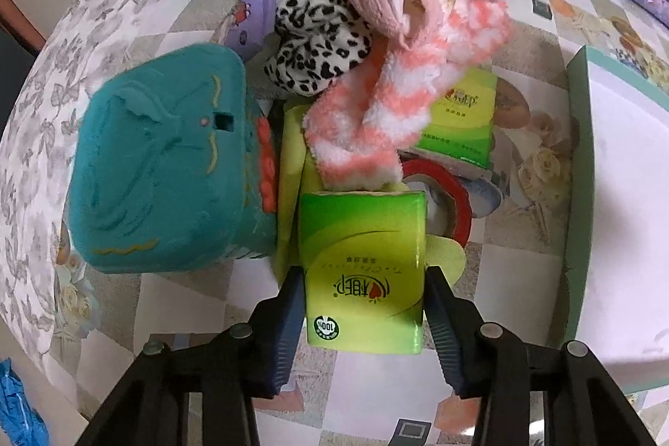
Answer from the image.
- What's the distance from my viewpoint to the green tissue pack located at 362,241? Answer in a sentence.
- From the lens, the green tissue pack located at 362,241 is about 10.6cm away.
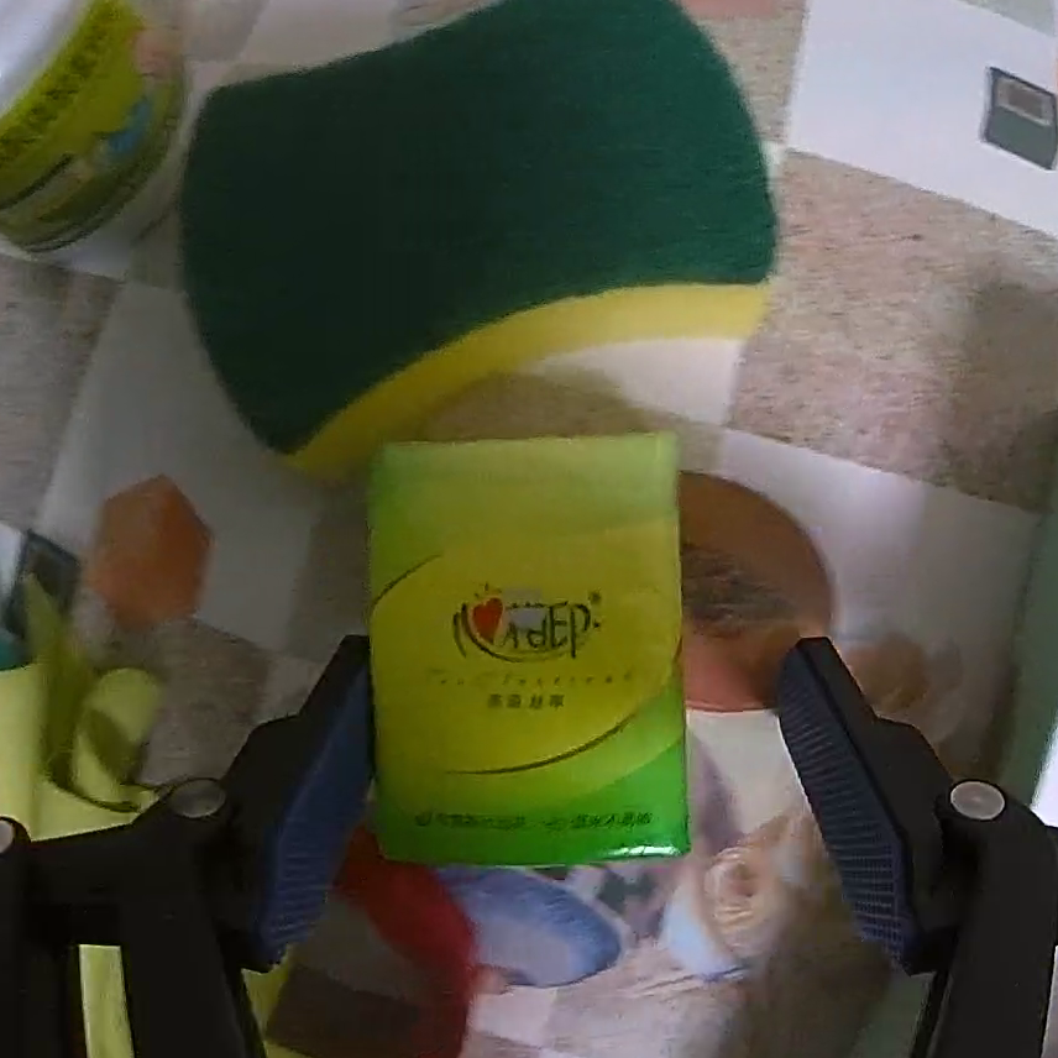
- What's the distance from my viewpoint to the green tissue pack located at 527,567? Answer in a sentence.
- From the lens, the green tissue pack located at 527,567 is about 10.1cm away.
